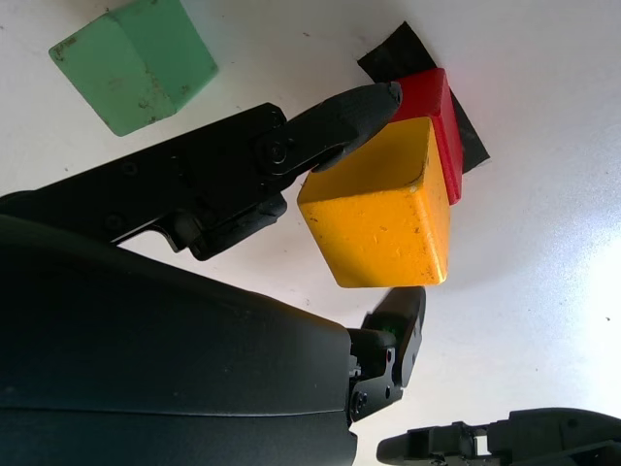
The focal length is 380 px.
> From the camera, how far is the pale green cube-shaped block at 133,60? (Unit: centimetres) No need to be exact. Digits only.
17
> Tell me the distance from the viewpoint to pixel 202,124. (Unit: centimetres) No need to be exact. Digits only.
24
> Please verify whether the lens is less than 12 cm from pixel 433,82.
no
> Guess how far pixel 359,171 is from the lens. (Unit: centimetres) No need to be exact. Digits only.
14
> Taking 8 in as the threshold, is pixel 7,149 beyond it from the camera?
yes
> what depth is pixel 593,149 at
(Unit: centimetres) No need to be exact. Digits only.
20
